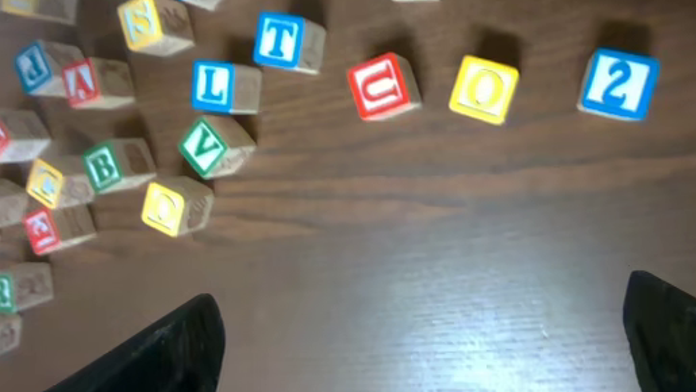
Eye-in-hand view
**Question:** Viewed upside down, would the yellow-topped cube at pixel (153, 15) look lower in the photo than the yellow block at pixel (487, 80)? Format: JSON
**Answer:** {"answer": "yes"}

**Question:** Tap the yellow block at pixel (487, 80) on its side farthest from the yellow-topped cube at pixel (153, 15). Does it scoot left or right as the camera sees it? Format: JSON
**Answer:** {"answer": "left"}

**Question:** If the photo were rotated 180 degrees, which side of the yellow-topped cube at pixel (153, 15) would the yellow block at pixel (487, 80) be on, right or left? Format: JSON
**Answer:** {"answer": "left"}

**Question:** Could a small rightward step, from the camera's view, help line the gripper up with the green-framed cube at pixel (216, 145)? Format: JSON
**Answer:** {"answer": "no"}

